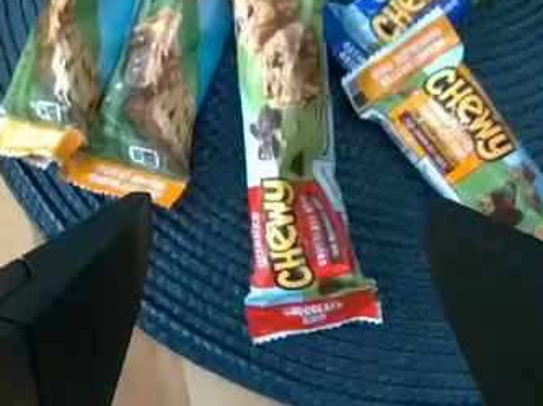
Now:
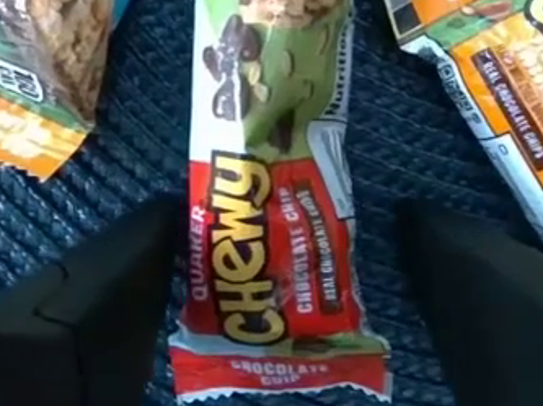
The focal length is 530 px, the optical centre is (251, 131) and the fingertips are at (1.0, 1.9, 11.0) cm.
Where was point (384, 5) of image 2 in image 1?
[346, 94]
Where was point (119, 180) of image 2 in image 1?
[201, 214]
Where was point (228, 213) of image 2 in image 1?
[273, 211]
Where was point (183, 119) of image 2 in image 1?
[236, 172]
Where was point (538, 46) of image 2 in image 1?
[433, 106]
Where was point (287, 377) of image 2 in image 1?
[319, 315]
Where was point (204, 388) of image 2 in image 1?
[268, 333]
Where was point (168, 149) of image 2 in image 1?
[228, 192]
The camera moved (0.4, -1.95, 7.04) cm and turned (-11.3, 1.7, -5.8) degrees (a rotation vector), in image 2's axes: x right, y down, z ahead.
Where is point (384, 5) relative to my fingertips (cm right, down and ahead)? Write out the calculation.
Match in image 1: (346, 94)
Lens distortion: small
With the camera's turn undone = (346, 94) rotated by (11.3, -1.7, 5.8) degrees = (341, -4)
Shift in x = 341 - 384 = -43 px
Pixels from centre = 341 - 251 = 90 px
Depth = (focal length * move right - pixels from centre * move ahead) / shift = (530 * 0.4 - 90 * 7.04) / (-43) = (212 - 633.6) / (-43) = -421.6 / (-43) = 9.8 cm
Right of the camera = (x - centre x) * depth / focal length = (384 - 251) * 9.8 / 530 = 2.5 cm
Down from the camera = (y - centre y) * depth / focal length = (5 - 131) * 9.8 / 530 = -2.3 cm
From the fingertips = (right, down, depth) - fingertips = (2.5, -2.3, 9.8) - (1.0, 1.9, 11.0) = (1.5, -4.2, -1.2) cm
Between the fingers? no
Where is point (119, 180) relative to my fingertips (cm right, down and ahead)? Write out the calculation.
Match in image 1: (201, 214)
Lens distortion: small
With the camera's turn undone = (201, 214) rotated by (11.3, -1.7, 5.8) degrees = (183, 103)
Shift in y = 103 - 180 = -77 px
Pixels from centre = 103 - 131 = -28 px
Depth = (focal length * move down - pixels from centre * move ahead) / shift = (530 * (-1.95) - (-28) * 7.04) / (-77) = (-1033.5 - (-197.12)) / (-77) = -836.38 / (-77) = 10.9 cm
Right of the camera = (x - centre x) * depth / focal length = (119 - 251) * 10.9 / 530 = -2.7 cm
Down from the camera = (y - centre y) * depth / focal length = (180 - 131) * 10.9 / 530 = 1.0 cm
From the fingertips = (right, down, depth) - fingertips = (-2.7, 1.0, 10.9) - (1.0, 1.9, 11.0) = (-3.7, -0.9, -0.1) cm
Between the fingers? maybe
